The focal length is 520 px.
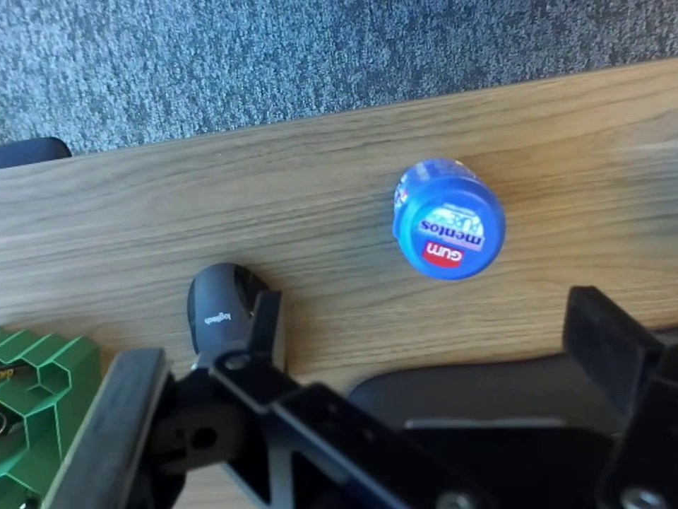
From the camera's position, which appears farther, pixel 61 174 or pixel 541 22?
pixel 541 22

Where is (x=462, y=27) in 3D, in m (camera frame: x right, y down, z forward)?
(0.236, -0.435, 0.994)

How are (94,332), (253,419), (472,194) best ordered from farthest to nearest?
(94,332), (472,194), (253,419)

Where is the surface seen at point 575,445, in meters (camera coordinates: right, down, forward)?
(0.042, 0.034, 0.092)

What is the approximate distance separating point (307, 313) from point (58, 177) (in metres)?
0.214

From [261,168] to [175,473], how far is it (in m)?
0.280

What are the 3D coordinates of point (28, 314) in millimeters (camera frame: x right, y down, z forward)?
(-257, 50, 426)

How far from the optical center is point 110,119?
112.6 cm

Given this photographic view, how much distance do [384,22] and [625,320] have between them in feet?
3.253

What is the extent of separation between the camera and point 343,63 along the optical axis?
3.408ft

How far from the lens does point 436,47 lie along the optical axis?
1.010 meters

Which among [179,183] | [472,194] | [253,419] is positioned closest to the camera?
[253,419]

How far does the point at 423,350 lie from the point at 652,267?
169mm

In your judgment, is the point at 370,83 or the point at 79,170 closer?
the point at 79,170

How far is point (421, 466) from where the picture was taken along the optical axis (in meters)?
0.076

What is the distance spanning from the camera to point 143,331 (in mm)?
418

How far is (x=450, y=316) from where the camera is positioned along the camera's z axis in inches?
15.18

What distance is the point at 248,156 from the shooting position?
14.43 inches

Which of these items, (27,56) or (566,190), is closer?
(566,190)

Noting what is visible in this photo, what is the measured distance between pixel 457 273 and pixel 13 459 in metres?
0.360

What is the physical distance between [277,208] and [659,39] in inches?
36.90

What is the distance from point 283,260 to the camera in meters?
0.386

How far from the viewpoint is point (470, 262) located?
0.873 feet
